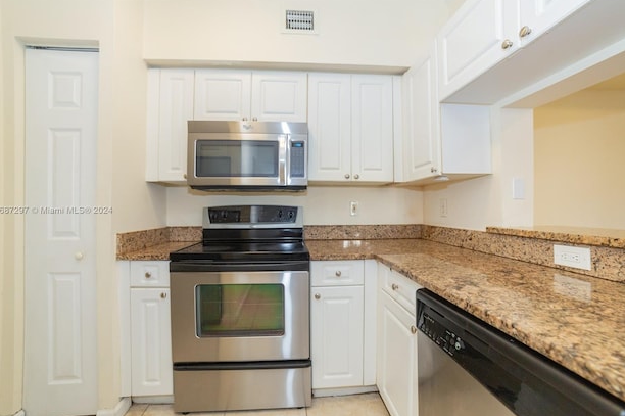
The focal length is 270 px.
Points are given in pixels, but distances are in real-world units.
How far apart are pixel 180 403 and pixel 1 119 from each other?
68.8 inches

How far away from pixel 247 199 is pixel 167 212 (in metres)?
0.63

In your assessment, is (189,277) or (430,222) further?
(430,222)

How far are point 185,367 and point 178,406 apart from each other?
212 mm

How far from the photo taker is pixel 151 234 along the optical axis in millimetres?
1808

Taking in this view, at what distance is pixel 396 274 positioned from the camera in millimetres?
1312

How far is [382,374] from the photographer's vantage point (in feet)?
4.92

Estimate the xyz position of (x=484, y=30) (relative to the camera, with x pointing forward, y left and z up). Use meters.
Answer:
(1.14, -0.71, 0.74)

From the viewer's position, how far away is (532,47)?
0.98 meters

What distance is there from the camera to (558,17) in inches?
33.3

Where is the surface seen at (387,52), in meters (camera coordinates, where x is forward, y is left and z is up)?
(1.87, -0.51, 1.07)

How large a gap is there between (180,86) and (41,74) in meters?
0.69

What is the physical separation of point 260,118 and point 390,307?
144 cm

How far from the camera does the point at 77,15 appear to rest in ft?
4.64

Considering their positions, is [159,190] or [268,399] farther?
[159,190]

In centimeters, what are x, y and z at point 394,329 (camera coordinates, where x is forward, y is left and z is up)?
(132, -40, -60)

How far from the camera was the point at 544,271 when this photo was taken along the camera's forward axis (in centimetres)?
108

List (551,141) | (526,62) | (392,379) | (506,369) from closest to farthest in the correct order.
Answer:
(506,369), (526,62), (392,379), (551,141)

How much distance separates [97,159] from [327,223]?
1.52 metres

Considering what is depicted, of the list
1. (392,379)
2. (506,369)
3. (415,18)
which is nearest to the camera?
(506,369)

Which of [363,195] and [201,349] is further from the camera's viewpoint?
[363,195]

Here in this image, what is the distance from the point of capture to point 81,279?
1420 millimetres

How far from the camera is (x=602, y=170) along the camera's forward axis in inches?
88.9
